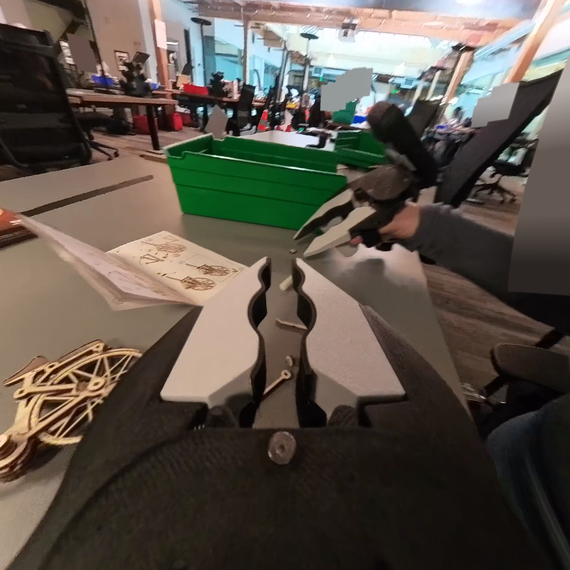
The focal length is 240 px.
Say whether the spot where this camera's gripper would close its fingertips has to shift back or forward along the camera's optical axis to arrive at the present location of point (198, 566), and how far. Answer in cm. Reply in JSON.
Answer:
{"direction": "back", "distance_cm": 11.5}

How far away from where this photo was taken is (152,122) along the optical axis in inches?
116.44

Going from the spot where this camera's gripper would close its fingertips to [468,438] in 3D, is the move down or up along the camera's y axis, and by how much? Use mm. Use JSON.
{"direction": "down", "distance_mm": 51}

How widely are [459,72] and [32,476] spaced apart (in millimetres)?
7401

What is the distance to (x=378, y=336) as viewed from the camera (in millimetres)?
82

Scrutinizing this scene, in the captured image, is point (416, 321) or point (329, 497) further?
point (416, 321)

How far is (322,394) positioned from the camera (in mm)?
71

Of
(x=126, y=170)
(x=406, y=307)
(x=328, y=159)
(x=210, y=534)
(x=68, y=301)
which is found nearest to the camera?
(x=210, y=534)

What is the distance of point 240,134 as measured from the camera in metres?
4.459

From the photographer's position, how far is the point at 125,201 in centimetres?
43.6

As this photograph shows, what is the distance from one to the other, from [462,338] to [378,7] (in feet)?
18.832

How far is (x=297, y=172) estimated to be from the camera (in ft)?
1.169

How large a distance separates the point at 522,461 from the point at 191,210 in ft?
1.684

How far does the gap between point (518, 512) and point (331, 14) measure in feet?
23.566

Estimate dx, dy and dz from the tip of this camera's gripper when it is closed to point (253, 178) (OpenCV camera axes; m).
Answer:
(-0.049, -0.150, 0.217)

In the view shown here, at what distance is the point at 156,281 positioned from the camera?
266 mm

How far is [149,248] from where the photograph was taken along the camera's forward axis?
32.3 centimetres

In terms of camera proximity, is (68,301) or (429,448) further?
(68,301)

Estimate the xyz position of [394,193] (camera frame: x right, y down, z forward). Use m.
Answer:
(0.130, -0.108, 0.283)

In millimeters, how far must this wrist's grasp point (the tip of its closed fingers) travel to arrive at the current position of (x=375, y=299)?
184

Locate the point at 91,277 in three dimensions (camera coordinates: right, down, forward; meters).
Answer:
(-0.146, -0.005, 0.180)

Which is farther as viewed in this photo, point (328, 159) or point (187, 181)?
point (328, 159)

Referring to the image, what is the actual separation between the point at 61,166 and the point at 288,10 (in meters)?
5.954

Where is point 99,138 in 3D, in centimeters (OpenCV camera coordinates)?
(-304.1, -241.2, 392.9)

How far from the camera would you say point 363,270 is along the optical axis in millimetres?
345

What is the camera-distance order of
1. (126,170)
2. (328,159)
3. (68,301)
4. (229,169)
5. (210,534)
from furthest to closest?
(126,170)
(328,159)
(229,169)
(68,301)
(210,534)

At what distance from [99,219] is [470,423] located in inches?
18.78
